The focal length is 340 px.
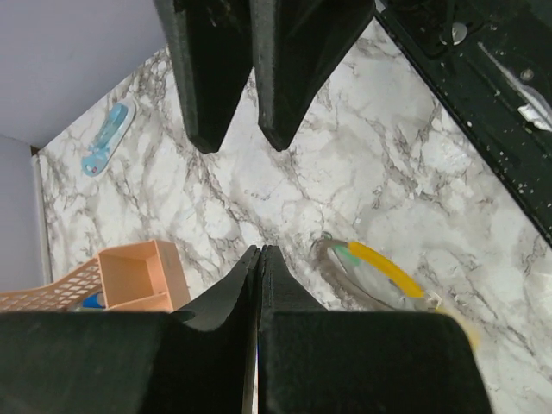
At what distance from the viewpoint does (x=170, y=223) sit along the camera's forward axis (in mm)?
536

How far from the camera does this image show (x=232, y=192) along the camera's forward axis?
1.634 ft

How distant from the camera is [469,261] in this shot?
35.1 centimetres

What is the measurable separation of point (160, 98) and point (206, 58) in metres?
0.54

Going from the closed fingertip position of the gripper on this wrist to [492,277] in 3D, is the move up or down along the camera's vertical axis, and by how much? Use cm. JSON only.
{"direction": "down", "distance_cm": 4.8}

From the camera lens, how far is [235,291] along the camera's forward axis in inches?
3.62

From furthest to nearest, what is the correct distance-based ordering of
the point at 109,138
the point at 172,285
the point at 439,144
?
the point at 109,138 > the point at 172,285 > the point at 439,144

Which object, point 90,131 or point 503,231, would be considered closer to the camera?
point 503,231

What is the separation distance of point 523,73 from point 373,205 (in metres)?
0.21

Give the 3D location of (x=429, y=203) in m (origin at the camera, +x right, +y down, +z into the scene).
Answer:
(0.170, -0.009, 0.380)

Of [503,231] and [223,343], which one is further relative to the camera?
[503,231]

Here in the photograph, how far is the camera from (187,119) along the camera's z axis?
0.13 m

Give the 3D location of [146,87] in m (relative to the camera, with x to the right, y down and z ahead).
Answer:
(-0.252, -0.235, 0.637)

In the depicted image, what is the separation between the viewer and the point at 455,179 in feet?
1.23

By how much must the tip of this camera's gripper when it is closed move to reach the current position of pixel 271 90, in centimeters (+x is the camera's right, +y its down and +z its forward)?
(0.5, -5.8, -4.0)

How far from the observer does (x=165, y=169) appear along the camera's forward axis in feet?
1.86

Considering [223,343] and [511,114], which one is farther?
[511,114]

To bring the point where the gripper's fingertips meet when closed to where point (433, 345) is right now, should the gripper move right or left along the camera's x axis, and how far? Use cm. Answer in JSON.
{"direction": "right", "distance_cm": 2.2}

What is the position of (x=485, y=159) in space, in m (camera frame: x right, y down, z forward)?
(0.225, -0.056, 0.366)

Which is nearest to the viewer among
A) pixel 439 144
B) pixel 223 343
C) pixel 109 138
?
pixel 223 343

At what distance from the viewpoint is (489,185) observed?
0.36 m

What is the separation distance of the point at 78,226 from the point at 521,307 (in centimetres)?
69.1

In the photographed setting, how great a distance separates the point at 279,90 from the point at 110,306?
0.42 meters

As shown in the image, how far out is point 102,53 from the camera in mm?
655

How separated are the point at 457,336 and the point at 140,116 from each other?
0.68m

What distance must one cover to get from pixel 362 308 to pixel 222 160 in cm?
29.5

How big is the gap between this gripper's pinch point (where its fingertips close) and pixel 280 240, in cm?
29.9
